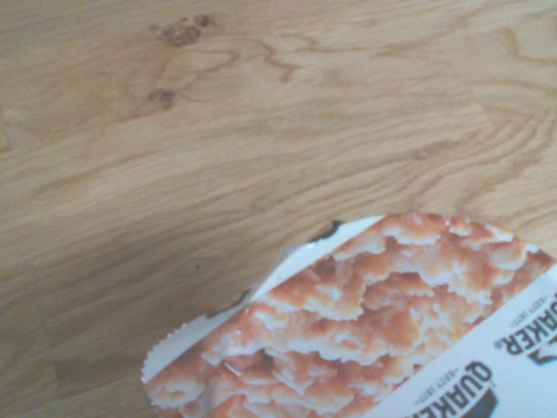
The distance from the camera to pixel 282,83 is 26 centimetres.
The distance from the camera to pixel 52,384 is 19 centimetres.
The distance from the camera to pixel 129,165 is 23 centimetres.
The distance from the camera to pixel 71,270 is 21 centimetres.
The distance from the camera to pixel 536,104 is 27 centimetres.
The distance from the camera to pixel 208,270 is 21 centimetres.
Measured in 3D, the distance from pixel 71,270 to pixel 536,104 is 22 centimetres.
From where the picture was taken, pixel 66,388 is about 19 centimetres away.
